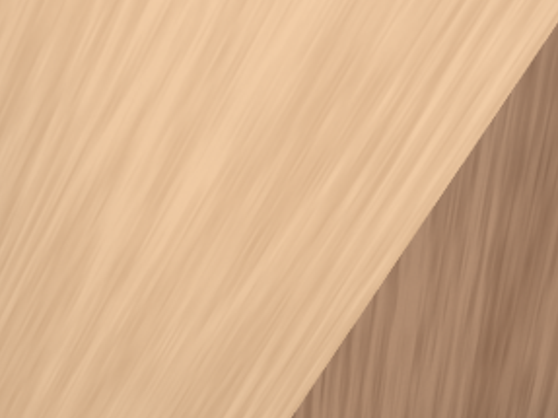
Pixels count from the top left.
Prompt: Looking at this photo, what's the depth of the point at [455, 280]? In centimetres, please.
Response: 12.5 cm

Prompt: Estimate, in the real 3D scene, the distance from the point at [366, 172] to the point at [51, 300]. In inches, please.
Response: 2.6 in

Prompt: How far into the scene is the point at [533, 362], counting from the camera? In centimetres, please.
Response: 13.1 cm

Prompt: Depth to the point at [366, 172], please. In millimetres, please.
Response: 117 mm

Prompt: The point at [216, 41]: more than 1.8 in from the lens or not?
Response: Yes

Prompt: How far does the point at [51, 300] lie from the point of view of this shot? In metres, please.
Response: 0.113 m

